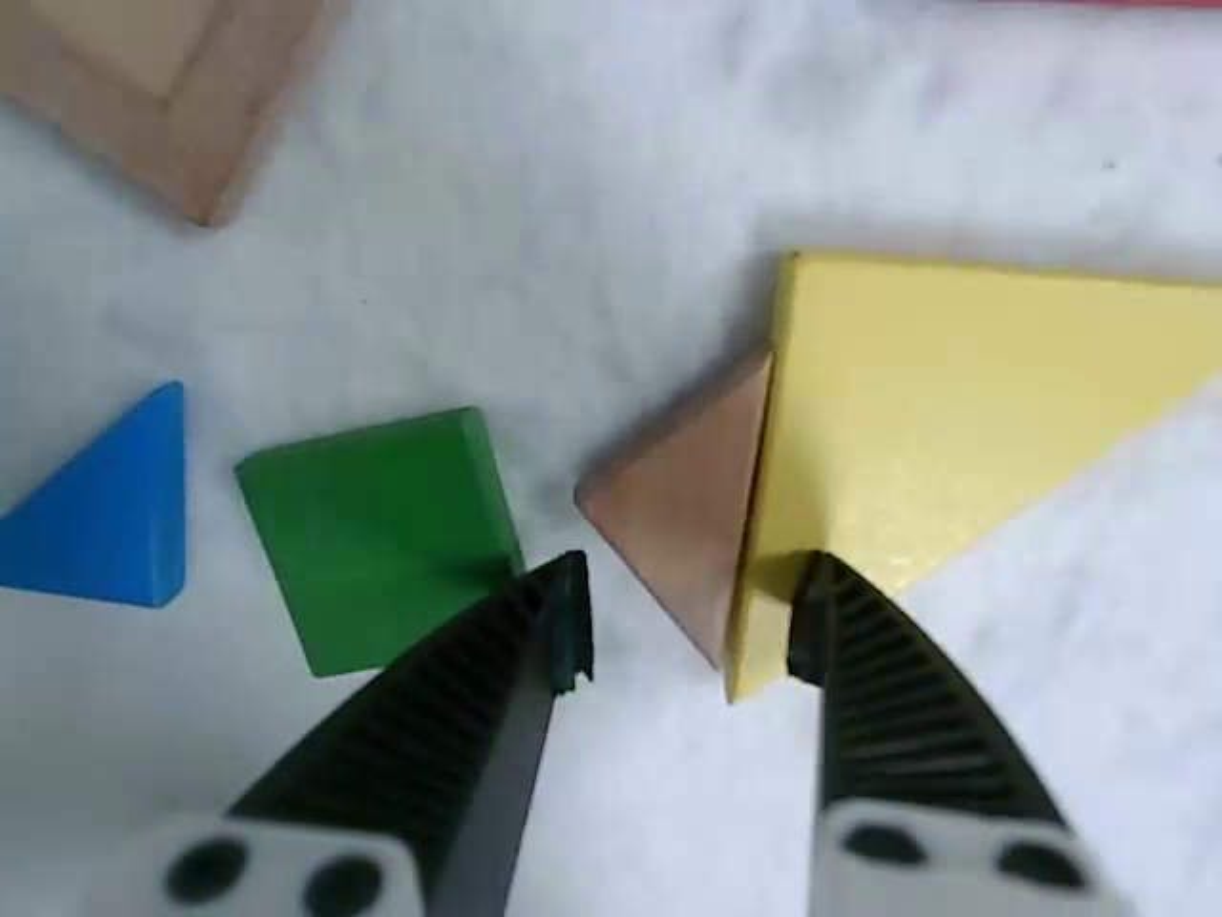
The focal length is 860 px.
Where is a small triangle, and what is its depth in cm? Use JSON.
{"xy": [686, 518], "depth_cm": 12.3}
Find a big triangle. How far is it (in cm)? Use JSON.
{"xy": [974, 402], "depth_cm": 11.5}
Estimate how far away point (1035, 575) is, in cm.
13.0
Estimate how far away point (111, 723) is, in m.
0.139
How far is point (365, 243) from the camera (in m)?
0.116
